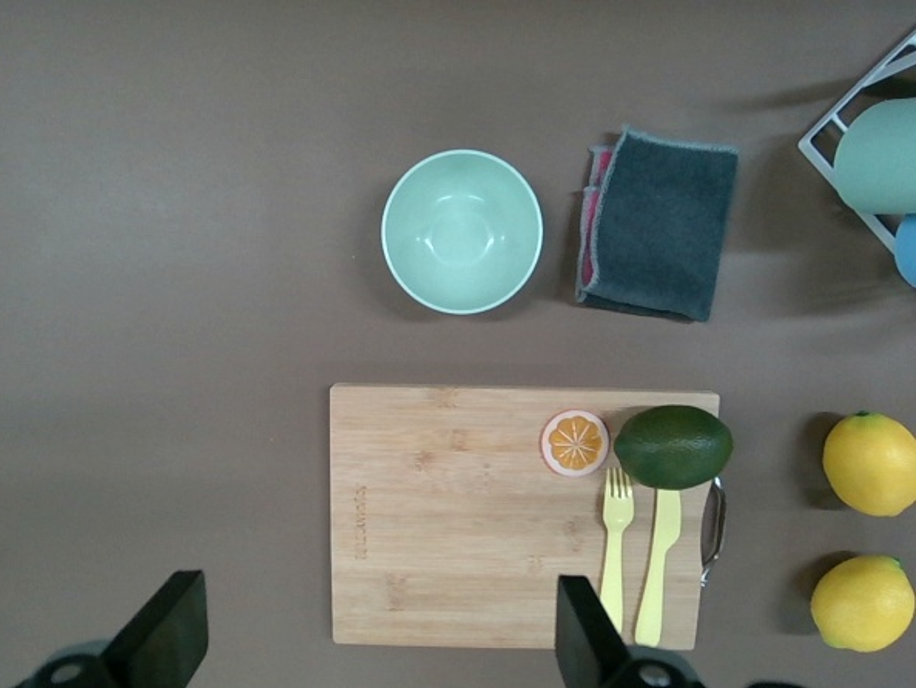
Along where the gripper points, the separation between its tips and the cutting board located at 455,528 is 34.6 cm.
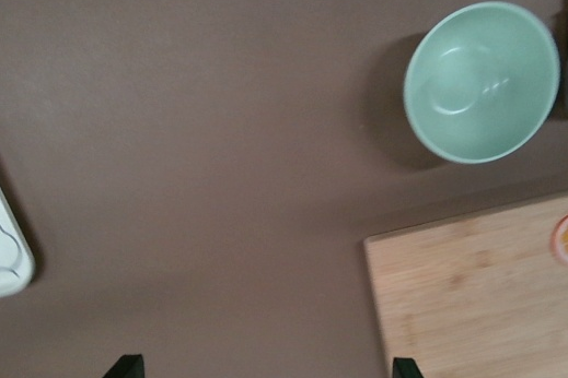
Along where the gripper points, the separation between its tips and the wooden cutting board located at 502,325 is 26.8 cm.
